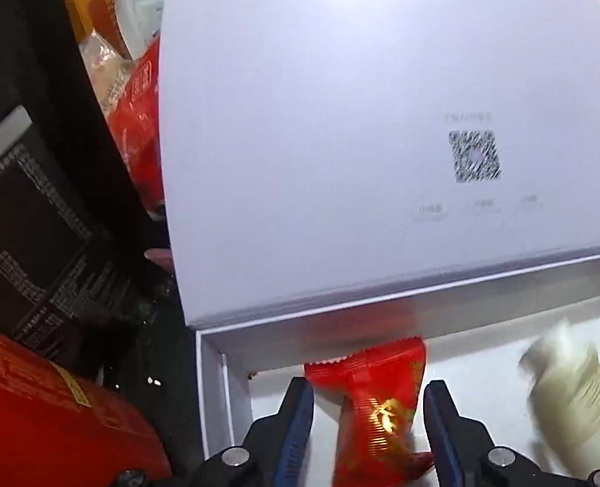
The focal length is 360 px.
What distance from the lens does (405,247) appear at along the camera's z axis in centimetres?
11.9

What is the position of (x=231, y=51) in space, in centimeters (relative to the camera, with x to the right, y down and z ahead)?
(-2.9, -7.3, 12.2)

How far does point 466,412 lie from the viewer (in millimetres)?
138

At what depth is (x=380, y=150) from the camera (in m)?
0.119

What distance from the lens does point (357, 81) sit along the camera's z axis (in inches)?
4.72

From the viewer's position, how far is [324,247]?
12.0 centimetres

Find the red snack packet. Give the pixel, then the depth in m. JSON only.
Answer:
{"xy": [375, 427], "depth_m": 0.117}

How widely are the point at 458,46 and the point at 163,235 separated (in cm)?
15.7

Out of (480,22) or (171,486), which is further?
(480,22)

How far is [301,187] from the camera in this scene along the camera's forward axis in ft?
0.394

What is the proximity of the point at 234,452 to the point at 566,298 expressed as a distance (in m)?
0.171

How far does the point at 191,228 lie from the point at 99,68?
18.9 centimetres

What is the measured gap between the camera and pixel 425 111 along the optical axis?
4.67 inches

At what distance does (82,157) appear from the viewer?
0.395 ft

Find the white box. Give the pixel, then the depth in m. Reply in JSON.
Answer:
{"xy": [213, 366], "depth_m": 0.125}

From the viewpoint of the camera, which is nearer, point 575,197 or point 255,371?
point 575,197

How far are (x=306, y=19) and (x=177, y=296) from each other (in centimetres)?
15.6

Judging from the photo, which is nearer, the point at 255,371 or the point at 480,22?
the point at 480,22

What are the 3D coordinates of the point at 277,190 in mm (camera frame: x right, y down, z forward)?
(-8, -18, 121)
